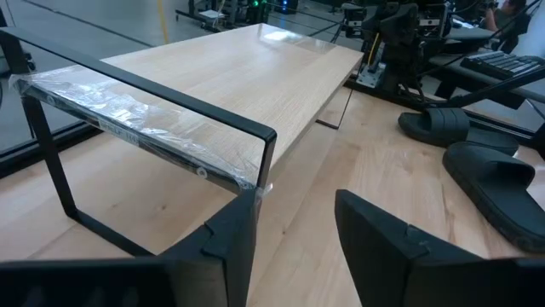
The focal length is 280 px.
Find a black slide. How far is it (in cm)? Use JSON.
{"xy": [438, 127], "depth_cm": 52.5}
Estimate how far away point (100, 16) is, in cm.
316.7
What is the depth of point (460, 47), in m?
0.958
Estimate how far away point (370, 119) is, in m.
0.574
